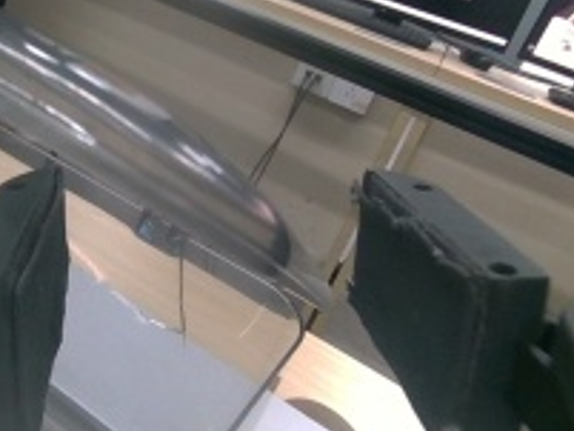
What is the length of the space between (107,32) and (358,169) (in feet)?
2.259

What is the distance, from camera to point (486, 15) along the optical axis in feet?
5.115

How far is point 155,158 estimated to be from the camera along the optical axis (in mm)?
93

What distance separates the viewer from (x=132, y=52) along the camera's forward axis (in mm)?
1459

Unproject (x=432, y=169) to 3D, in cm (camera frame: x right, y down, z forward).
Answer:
(29.4, -9.8, 138.1)

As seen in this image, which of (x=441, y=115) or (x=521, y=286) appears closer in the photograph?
(x=521, y=286)

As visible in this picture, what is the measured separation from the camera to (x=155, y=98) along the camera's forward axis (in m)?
1.481

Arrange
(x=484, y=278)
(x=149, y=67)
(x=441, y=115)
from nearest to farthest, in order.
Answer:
(x=484, y=278) < (x=441, y=115) < (x=149, y=67)

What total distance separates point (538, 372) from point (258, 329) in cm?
14.7

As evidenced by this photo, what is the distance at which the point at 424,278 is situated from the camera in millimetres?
84

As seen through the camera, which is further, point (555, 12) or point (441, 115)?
point (555, 12)

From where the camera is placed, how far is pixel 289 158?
1.431m

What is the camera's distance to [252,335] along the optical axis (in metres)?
0.217

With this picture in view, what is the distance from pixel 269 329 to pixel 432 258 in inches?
5.36

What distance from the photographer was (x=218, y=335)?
22.5cm

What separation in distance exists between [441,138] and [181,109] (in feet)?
1.905

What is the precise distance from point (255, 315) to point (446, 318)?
140 mm

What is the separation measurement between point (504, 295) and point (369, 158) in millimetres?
1334

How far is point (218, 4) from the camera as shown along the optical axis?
39.92 inches

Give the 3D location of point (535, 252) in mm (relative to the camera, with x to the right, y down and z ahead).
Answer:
(485, 71, 1378)

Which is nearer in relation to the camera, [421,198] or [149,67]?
[421,198]

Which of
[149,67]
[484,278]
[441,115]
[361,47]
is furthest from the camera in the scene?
[149,67]

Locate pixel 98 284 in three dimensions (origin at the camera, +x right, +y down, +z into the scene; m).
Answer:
(-0.075, 0.028, 0.242)
